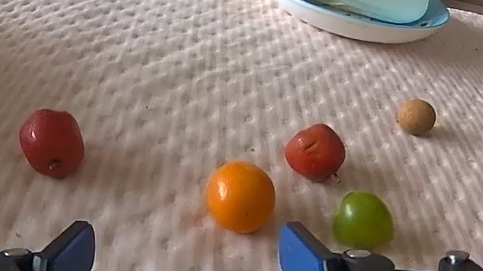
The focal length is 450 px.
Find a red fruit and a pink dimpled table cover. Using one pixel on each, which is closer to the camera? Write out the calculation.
Red fruit: at (50, 142), depth ≈ 21.6 cm
Pink dimpled table cover: at (165, 62), depth ≈ 33.2 cm
Depths: 21.6 < 33.2
Closer to the camera: red fruit
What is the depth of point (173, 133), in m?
0.263
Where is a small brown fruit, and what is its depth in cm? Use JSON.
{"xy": [416, 116], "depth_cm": 26.7}
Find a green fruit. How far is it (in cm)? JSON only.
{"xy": [362, 220], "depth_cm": 19.0}
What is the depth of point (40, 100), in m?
0.281
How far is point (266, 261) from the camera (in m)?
0.193
